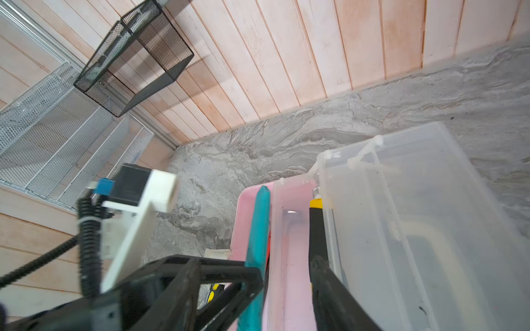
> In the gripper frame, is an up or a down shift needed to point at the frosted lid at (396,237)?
down
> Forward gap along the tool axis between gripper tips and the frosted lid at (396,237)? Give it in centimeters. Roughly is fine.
6 centimeters
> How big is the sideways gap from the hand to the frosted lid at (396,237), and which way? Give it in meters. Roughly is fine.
0.13 meters to the right
